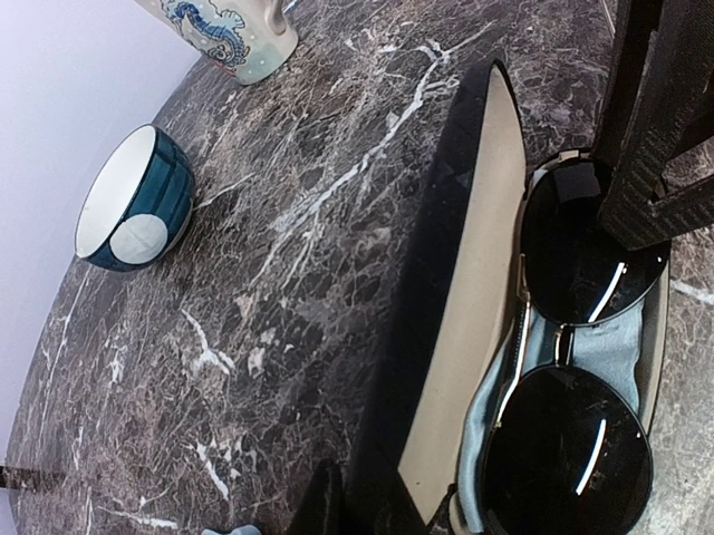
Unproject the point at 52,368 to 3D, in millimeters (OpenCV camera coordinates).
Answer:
(-346, 117, 346)

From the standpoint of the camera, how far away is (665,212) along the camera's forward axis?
7.8cm

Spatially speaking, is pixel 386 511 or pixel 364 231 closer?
pixel 386 511

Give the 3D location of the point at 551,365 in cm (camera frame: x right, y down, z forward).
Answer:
(6.3, 3.0, 10.5)

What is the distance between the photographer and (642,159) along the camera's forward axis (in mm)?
72

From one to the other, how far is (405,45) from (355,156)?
0.10 meters

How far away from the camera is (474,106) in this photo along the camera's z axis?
0.302 feet

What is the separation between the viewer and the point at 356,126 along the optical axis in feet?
0.74

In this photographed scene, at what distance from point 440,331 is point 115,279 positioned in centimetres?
34.2

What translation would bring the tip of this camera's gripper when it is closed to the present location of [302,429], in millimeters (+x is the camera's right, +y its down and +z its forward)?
(-24, 21, 76)

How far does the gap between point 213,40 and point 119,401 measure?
0.983 ft

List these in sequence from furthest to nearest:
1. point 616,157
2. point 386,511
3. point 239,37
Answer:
point 239,37
point 616,157
point 386,511

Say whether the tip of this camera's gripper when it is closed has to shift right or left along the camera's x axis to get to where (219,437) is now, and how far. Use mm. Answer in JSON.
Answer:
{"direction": "left", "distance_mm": 74}

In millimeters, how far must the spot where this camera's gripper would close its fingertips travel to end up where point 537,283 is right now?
80

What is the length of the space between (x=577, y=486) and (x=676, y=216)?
82 mm

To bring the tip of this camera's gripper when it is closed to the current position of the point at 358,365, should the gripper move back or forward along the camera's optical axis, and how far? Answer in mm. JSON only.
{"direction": "forward", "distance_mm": 75}

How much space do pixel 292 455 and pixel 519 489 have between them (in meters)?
0.11

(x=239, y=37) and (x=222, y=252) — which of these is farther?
(x=239, y=37)

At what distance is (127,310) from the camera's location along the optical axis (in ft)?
0.94

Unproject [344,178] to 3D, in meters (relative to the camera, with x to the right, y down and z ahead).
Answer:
(-0.002, -0.051, 0.213)

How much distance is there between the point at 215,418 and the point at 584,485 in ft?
0.60

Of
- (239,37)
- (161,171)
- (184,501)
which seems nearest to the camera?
(184,501)

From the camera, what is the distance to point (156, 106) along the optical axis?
44.8 centimetres

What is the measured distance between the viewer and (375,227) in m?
0.19

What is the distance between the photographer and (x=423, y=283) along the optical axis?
7.9 cm

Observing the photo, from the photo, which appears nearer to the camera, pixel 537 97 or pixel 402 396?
pixel 402 396

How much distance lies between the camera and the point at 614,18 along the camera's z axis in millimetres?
158
